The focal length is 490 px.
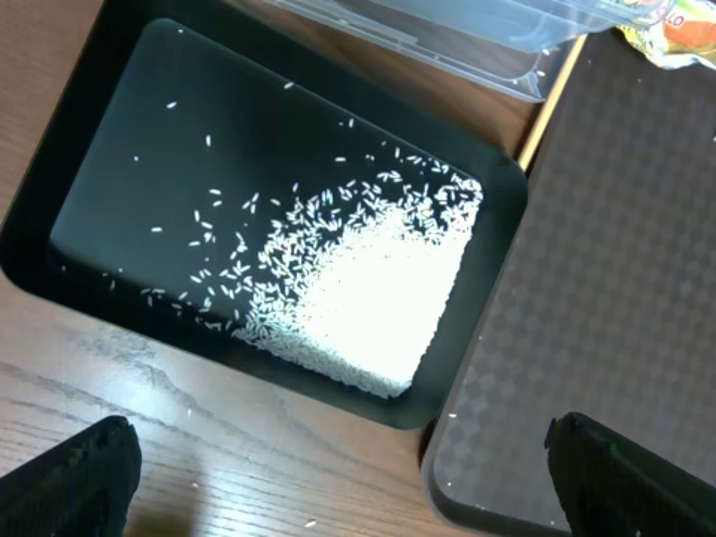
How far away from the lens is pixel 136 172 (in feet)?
0.96

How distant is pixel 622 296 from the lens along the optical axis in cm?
38.6

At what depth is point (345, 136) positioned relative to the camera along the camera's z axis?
0.32 meters

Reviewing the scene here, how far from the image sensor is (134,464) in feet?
0.32

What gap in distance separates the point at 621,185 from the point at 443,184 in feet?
0.48

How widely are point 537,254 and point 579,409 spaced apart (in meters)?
0.13

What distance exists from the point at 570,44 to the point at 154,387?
0.38 metres

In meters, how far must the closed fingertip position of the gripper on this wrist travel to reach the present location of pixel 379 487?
0.28

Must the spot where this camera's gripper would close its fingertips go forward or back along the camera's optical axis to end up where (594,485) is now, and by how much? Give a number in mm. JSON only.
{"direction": "back", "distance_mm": 19}

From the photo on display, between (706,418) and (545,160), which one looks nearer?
(545,160)

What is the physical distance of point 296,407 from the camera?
0.33m

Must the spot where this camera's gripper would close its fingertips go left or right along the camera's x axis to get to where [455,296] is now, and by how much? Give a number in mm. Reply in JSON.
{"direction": "right", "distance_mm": 74}

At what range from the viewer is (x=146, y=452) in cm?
30.6

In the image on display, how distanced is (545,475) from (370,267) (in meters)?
0.22

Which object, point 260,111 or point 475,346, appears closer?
point 260,111

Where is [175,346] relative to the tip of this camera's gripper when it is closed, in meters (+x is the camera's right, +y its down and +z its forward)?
(-0.109, 0.014, 0.200)

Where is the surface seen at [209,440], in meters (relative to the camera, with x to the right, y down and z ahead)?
(-0.098, 0.114, 0.315)

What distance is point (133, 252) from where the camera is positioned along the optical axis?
0.30 metres

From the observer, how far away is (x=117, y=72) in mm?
285

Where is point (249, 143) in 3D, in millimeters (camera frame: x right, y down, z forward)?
(-70, -80, 309)

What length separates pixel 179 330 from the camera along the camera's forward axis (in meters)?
0.30

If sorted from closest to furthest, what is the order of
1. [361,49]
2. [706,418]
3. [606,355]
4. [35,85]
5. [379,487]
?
[35,85] → [361,49] → [379,487] → [606,355] → [706,418]

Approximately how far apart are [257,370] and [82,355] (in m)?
0.11

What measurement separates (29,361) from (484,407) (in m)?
0.31

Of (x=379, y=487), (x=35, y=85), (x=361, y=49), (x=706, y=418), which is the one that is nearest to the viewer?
(x=35, y=85)

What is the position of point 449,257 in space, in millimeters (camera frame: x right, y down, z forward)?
(65, -8, 348)

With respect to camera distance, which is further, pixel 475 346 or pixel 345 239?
pixel 475 346
